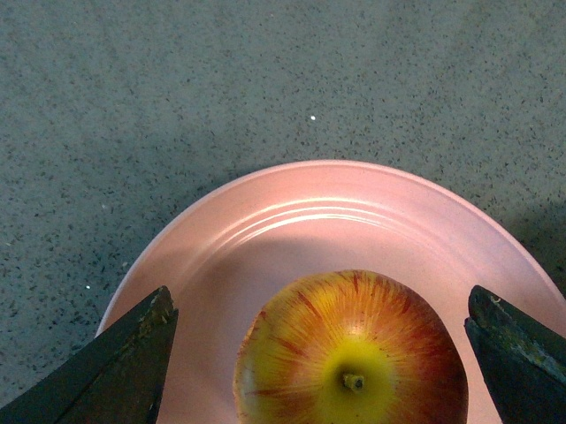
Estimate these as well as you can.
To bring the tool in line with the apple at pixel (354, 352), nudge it right.
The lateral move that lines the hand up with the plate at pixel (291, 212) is 0.4 centimeters left.
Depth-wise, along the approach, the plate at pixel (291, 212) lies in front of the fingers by 8.0 centimeters.
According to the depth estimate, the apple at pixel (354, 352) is 10.0 centimeters from the camera.
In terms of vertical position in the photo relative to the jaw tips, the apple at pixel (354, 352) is further down.
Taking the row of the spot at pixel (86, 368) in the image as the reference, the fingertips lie above it.
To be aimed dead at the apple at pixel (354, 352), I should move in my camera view down.
